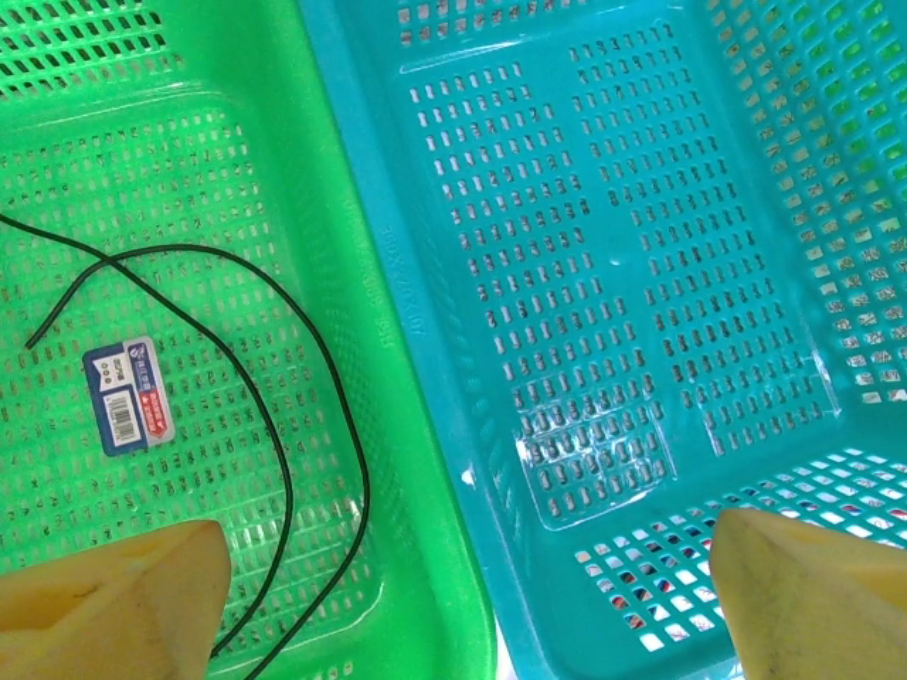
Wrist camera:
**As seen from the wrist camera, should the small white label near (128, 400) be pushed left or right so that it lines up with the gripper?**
right

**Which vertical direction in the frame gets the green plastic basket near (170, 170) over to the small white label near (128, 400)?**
down

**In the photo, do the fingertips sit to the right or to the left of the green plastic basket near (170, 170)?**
right

